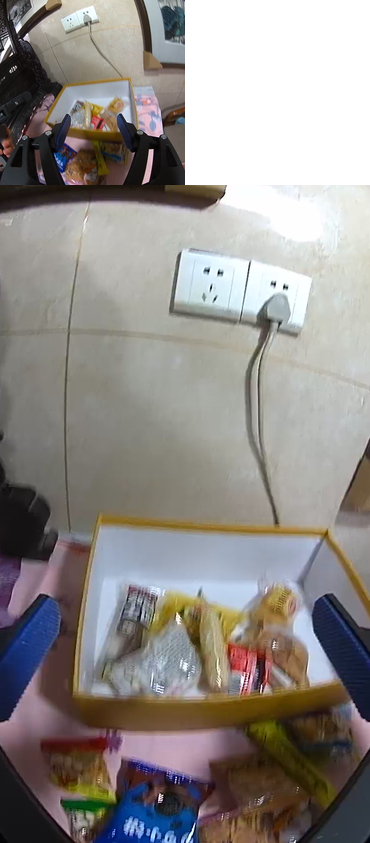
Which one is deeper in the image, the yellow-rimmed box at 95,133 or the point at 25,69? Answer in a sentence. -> Out of the point at 25,69 and the yellow-rimmed box at 95,133, the one further from the camera is the point at 25,69.
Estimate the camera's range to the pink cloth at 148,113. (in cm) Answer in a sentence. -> The z-distance from the camera to the pink cloth at 148,113 is 30.9cm.
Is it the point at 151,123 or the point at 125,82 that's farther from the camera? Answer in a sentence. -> Between the point at 151,123 and the point at 125,82, the greater distance from the camera belongs to the point at 125,82.
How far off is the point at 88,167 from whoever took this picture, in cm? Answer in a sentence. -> Measured from the camera, the point at 88,167 is 19.3cm away.
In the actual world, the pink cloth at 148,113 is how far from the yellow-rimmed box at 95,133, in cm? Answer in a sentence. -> The 3D distance between the pink cloth at 148,113 and the yellow-rimmed box at 95,133 comes to 24.3cm.
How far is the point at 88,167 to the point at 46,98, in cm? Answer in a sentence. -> The Euclidean distance from the point at 88,167 to the point at 46,98 measures 55.9cm.
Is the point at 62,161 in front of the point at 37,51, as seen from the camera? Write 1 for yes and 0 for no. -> 1
